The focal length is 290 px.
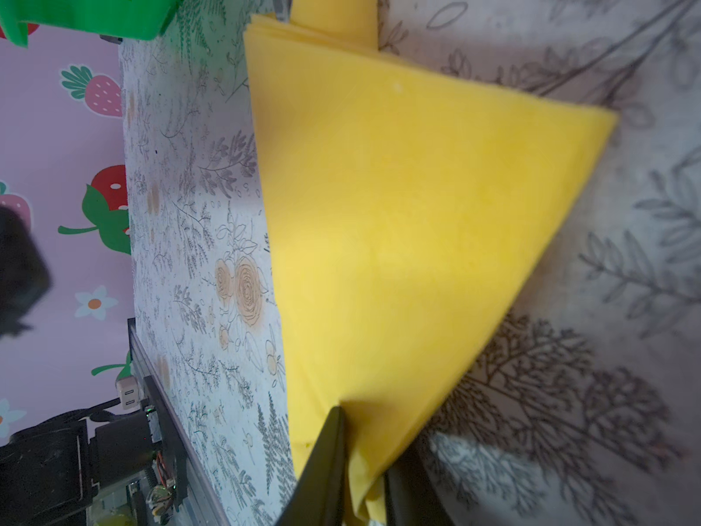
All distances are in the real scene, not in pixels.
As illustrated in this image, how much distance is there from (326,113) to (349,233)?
36mm

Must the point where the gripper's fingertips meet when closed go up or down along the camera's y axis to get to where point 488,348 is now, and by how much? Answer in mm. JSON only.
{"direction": "up", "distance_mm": 29}

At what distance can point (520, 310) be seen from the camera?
6.5cm

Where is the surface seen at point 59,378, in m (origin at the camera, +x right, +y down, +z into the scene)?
(-0.528, 0.196, 0.570)

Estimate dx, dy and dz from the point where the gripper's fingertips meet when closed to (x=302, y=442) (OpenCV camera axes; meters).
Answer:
(-0.024, 0.023, 0.033)

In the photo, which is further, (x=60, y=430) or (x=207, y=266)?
(x=60, y=430)

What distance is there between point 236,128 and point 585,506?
0.202m

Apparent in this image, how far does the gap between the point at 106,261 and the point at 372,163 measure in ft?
2.262

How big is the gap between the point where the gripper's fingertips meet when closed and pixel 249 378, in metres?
0.115

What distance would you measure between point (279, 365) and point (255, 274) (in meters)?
0.048

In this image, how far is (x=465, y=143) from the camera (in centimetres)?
6.3

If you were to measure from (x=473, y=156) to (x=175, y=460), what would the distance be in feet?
1.317

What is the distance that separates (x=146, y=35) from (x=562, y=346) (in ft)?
1.238

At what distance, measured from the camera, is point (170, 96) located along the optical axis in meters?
0.277

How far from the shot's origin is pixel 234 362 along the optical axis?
20.3cm

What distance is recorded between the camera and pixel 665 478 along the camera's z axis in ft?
0.162

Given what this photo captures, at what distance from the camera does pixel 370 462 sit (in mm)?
82

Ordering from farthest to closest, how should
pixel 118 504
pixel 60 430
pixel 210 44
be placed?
pixel 118 504 > pixel 60 430 > pixel 210 44

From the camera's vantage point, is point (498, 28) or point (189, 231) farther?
point (189, 231)

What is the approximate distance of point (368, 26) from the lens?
0.086 metres

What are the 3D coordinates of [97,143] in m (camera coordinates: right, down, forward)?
(-0.455, -0.203, 0.551)

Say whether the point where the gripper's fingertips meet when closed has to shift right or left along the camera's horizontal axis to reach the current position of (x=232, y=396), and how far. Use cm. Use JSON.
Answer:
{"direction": "left", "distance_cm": 8.5}

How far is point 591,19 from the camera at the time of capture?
0.051 meters

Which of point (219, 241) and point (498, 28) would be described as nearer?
point (498, 28)

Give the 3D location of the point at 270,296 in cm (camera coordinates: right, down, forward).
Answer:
(-4.2, 1.6, 15.7)

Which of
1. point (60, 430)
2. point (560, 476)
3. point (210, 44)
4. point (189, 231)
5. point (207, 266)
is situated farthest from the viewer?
point (60, 430)

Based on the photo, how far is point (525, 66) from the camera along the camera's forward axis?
60 millimetres
